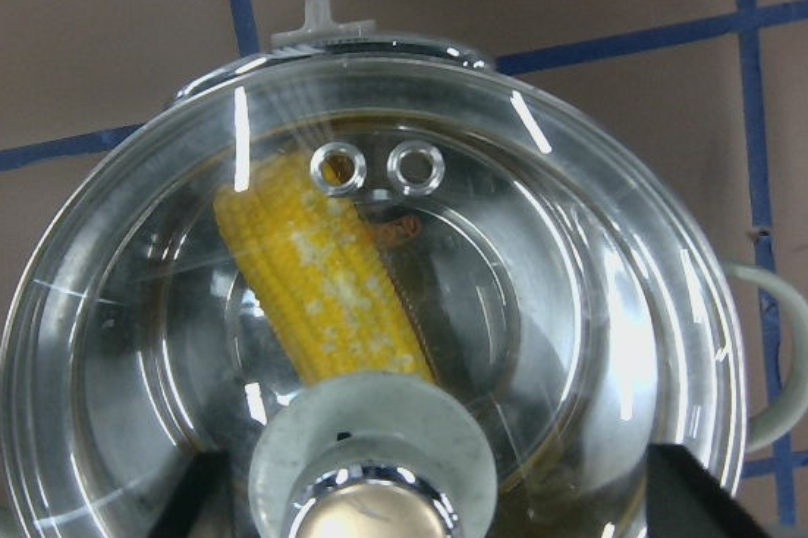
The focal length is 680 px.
Relative to the jaws, the side-to-side position of the lid located at <357, 204> is 0.9 inches left.
Relative to the jaws, the side-to-side position of the corn located at <301, 245> is 1.7 inches left.
The up/down move of the end effector in its own frame that lines it up with the corn located at <301, 245> is 1.5 inches up.
The lid located at <357, 204> lies ahead of the gripper tips, along the gripper axis, by 4.4 inches.
Moving straight along its axis, the tool tip reaches the level of the corn located at <301, 245> after 3.8 inches.
